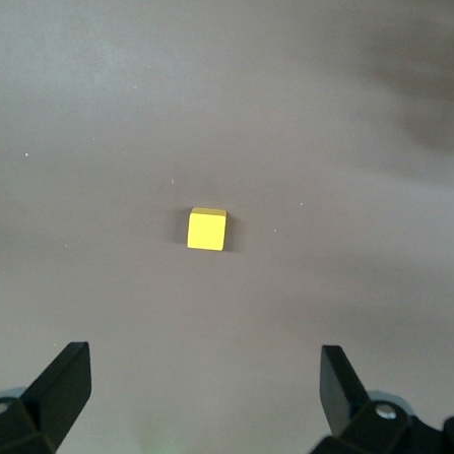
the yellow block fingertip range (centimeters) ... 39
